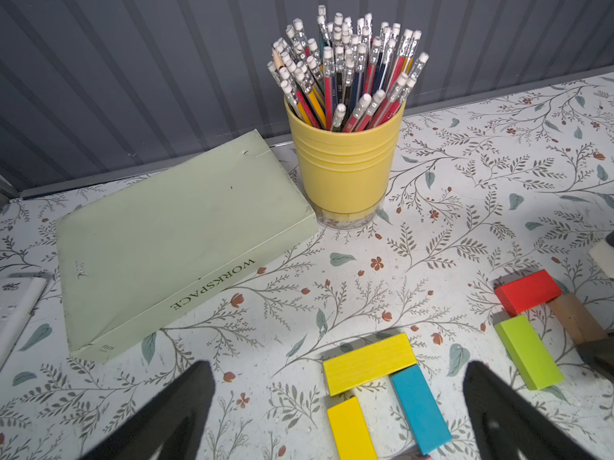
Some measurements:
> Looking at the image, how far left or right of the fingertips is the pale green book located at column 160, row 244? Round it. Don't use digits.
left: twenty centimetres
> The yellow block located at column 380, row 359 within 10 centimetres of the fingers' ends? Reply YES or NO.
NO
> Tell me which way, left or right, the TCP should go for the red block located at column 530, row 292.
right
